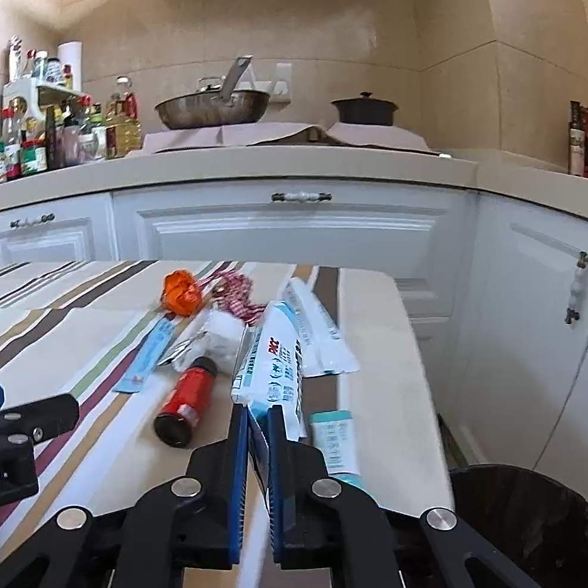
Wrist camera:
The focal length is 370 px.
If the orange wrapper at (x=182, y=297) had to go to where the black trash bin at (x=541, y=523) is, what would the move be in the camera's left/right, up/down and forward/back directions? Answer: right 428 mm, down 276 mm, back 37 mm
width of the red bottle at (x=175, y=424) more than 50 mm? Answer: no
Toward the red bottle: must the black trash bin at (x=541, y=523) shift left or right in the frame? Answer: left
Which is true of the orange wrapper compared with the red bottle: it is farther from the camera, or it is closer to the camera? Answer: farther
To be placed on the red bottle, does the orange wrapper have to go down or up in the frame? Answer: down
